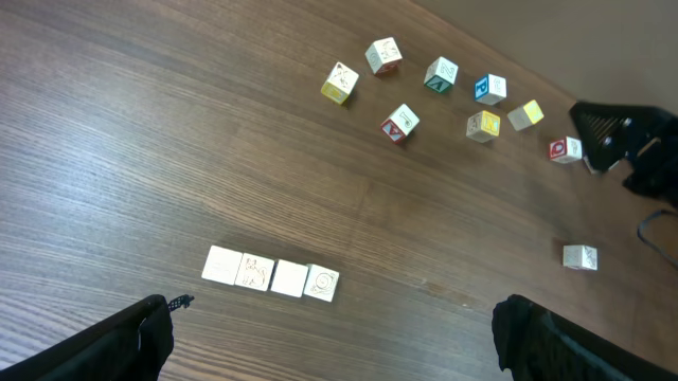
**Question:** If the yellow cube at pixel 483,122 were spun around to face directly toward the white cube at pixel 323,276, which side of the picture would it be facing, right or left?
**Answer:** Left.

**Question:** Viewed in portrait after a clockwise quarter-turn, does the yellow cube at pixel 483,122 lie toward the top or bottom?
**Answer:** Bottom.

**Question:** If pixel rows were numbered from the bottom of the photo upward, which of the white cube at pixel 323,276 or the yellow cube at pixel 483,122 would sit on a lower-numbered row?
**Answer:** The white cube.

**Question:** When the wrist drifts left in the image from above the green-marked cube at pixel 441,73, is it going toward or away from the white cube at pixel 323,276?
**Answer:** Toward.

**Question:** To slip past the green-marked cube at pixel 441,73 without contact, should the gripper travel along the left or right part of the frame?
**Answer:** Left.

